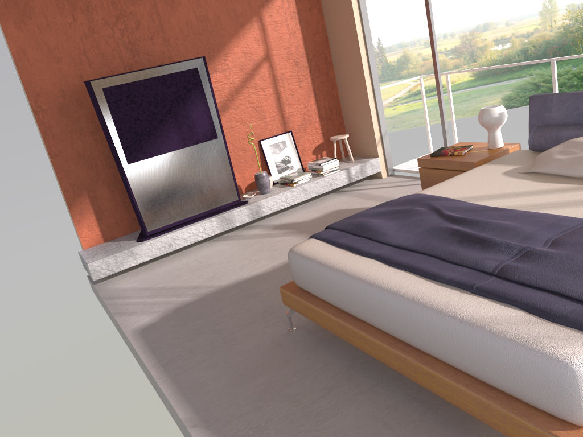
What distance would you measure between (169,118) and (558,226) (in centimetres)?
374

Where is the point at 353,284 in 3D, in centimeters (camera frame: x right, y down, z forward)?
(30, 32, 246)

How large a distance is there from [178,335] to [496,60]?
21.3 meters

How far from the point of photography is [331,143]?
652 cm

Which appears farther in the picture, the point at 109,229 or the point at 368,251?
the point at 109,229

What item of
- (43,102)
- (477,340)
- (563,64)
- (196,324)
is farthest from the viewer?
(563,64)

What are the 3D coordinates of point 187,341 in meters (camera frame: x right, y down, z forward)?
(-0.70, 0.83, 3.40)

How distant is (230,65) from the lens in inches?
224

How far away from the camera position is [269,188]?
18.7ft

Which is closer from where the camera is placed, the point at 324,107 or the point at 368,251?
the point at 368,251

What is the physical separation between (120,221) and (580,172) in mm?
4230

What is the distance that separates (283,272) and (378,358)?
1.85 meters

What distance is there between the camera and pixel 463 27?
824 inches

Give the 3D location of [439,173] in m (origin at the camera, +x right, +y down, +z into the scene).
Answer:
(1.26, -0.38, 4.29)

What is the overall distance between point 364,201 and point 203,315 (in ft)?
8.17

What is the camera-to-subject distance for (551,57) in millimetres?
20812

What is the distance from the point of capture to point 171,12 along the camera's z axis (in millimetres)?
5280

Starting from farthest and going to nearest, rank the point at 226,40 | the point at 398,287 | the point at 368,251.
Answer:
the point at 226,40, the point at 368,251, the point at 398,287

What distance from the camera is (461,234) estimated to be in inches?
98.2

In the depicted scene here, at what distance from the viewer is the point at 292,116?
6188 mm

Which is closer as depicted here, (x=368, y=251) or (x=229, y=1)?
(x=368, y=251)

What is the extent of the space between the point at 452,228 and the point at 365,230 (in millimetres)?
512

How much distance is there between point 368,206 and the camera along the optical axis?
534 cm
